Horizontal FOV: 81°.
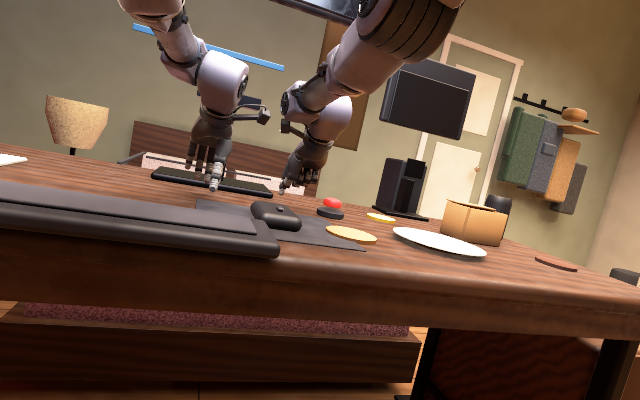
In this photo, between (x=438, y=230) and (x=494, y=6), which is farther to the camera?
(x=494, y=6)

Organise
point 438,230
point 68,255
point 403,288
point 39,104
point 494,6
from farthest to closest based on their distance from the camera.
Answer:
point 494,6, point 39,104, point 438,230, point 403,288, point 68,255

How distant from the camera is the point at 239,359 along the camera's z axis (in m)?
1.293

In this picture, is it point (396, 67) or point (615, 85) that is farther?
point (615, 85)

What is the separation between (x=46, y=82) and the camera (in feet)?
8.536

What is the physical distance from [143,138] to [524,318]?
9.083 ft

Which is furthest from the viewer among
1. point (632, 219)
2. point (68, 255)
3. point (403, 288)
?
point (632, 219)

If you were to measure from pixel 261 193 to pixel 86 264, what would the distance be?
0.552 metres

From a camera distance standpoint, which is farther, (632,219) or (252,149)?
(632,219)

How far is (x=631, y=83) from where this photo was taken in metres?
4.146

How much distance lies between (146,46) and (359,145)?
1.847 meters

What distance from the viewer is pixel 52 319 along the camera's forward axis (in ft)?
3.699

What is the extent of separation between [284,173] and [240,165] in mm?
2208

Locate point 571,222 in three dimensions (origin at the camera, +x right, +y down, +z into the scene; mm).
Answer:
(2863, 256, 4265)

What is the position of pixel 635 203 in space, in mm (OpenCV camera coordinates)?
(3425, 38, 4067)

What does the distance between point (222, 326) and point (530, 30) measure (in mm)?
3952

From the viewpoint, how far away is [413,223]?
111.1 centimetres

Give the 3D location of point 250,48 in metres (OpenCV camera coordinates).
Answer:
(-0.546, -1.190, 2.944)

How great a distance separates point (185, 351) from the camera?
123.2cm

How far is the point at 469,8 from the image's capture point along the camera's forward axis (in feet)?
11.223

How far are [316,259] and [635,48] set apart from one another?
523.0 cm

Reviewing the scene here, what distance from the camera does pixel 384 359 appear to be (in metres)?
1.470

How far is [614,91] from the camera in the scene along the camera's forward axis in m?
4.097
